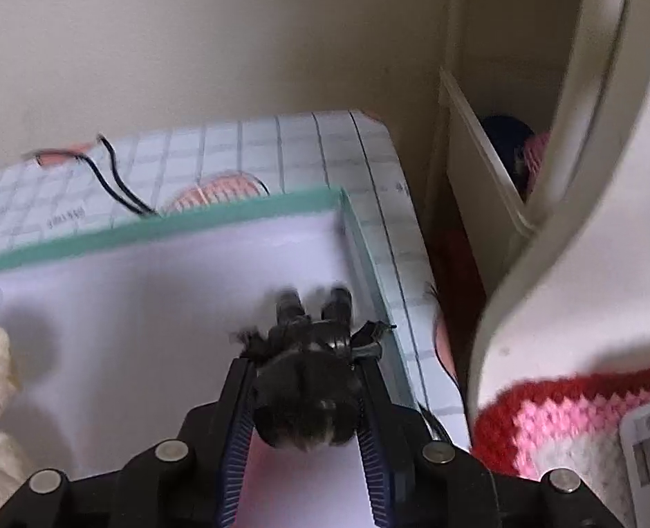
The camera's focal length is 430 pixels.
A string stretched from the surface at <476, 37> to the surface at <104, 28> would measure 33.6 cm.
A string stretched from the surface at <599, 150> to the surface at <270, 513> would measure 16.4 cm.
A string stretched from the surface at <335, 145> to the surface at <230, 234> would measure 11.6 cm.
Of the surface at <230, 234> and the surface at <476, 37>, the one nearer the lens is the surface at <230, 234>.
In this image, the depth of the surface at <104, 28> is roughly 30.6 cm.
The distance between the lens and the surface at <171, 475> is 6.8 cm.
